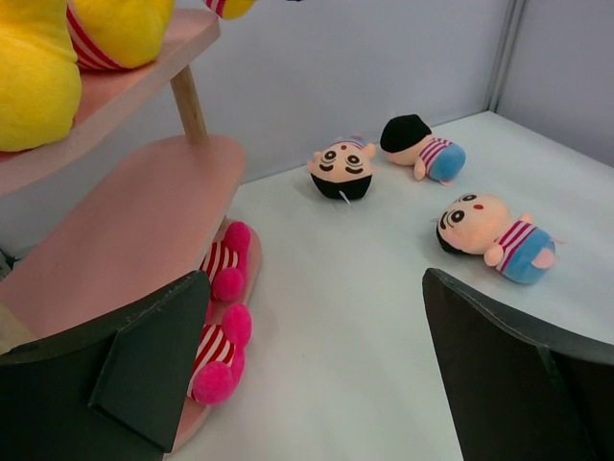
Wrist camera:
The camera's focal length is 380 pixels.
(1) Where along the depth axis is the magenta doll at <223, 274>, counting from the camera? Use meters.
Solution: 0.481 meters
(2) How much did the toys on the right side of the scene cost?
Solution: The photo doesn't show a price, so I can't tell.
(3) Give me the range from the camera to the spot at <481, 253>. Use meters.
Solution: 0.558 meters
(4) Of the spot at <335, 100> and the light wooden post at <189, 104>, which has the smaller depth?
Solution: The light wooden post at <189, 104>
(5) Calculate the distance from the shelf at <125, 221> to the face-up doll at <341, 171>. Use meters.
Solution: 0.392 meters
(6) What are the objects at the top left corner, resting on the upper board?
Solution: Yellow plush toys
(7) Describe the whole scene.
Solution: Three plush dolls with black hair lie on a white table, while a tiered pink rack on the left holds yellow plush toys above and bright pink ones below. Two dark gripper fingers reach in from the bottom of the view, and pale walls stand behind the table.
